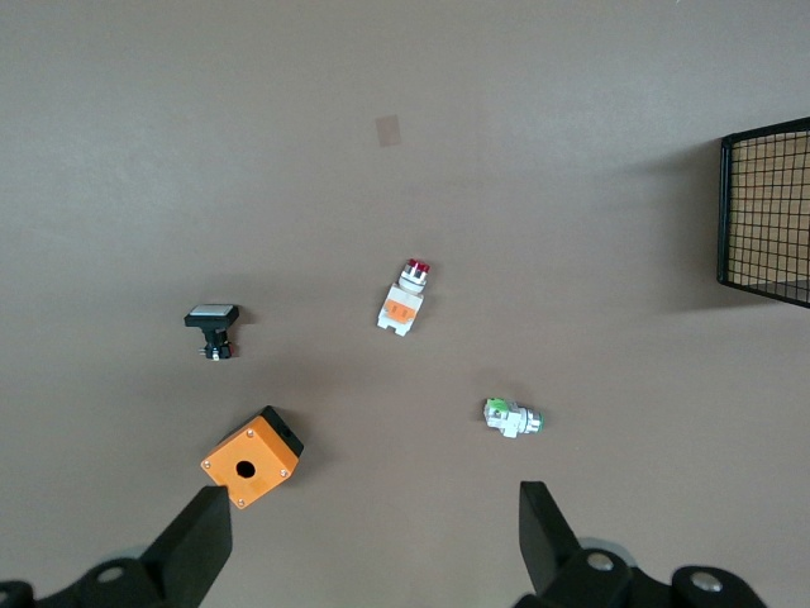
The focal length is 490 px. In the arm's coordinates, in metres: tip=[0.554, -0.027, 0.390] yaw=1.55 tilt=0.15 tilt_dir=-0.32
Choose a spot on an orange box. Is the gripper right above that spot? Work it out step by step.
Orange box: at (257, 456)
Where the gripper would land: (413, 287)
Gap right in the picture ≈ -0.170 m
Gap up in the picture ≈ -0.171 m
Picture right, in the arm's axes = (cos(yaw), sin(yaw)) = (cos(1.55), sin(1.55)) = (0.021, 1.000)
Picture up, in the arm's axes = (-sin(yaw), cos(yaw)) = (-1.000, 0.021)
Move = gap right × picture right + gap up × picture up = -0.170 × (0.021, 1.000) + (-0.171) × (-1.000, 0.021) = (0.167, -0.174) m
New position = tip + move = (0.554, -0.027) + (0.167, -0.174) = (0.721, -0.201) m
Distance to move = √(0.167² + (-0.174)²) = 0.241 m
Lined up (within 0.02 m)? 0.241 ≥ 0.02, so no
